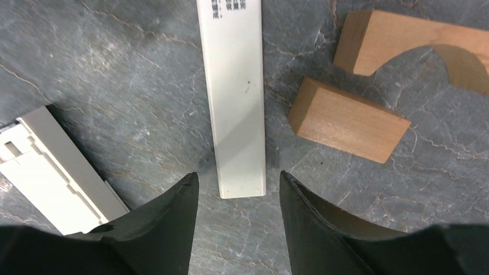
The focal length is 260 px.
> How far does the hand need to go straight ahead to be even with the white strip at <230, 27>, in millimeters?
Roughly 39 mm ahead of the tips.
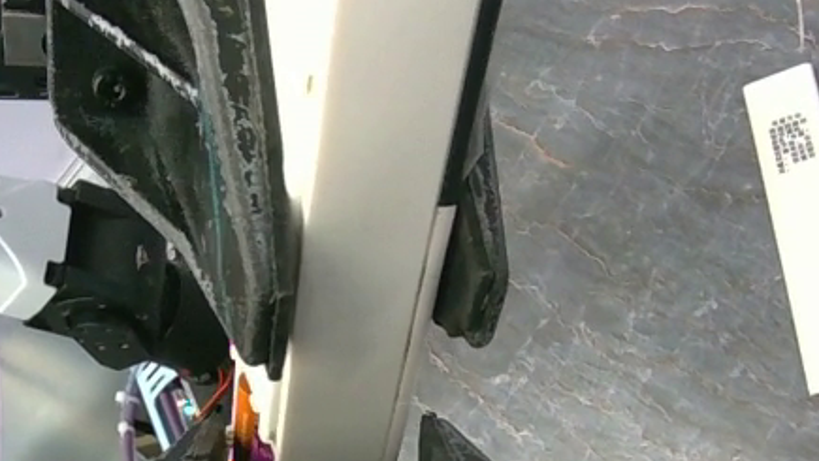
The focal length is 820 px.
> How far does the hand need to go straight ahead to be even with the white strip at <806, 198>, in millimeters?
Roughly 184 mm ahead of the tips.
